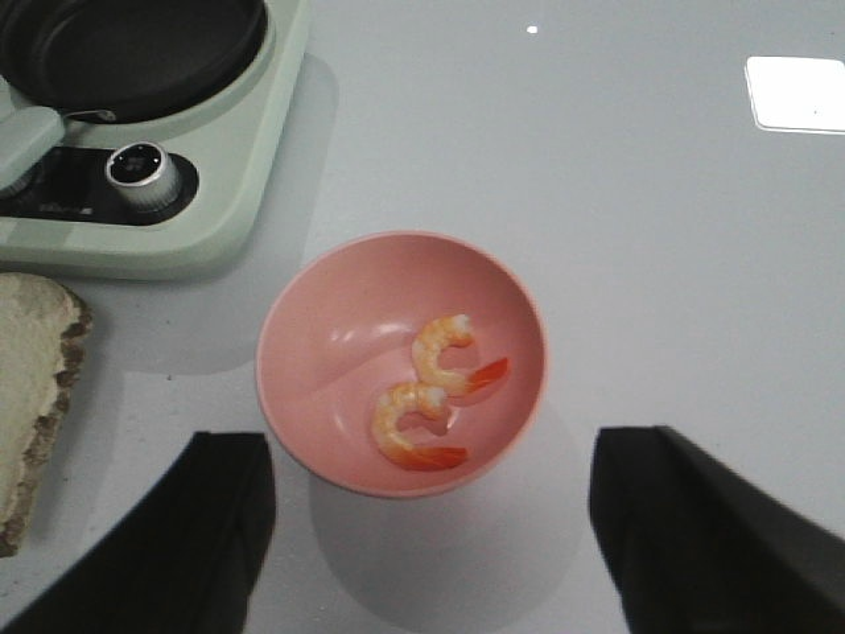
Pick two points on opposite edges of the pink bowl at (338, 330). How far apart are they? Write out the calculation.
Real size ≈ 13.2 cm
Edge pixels: (256, 364), (544, 364)
Size in pixels = 544 − 256 = 288 px
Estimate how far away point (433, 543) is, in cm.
31.1
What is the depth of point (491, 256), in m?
0.321
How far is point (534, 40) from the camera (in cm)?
49.1
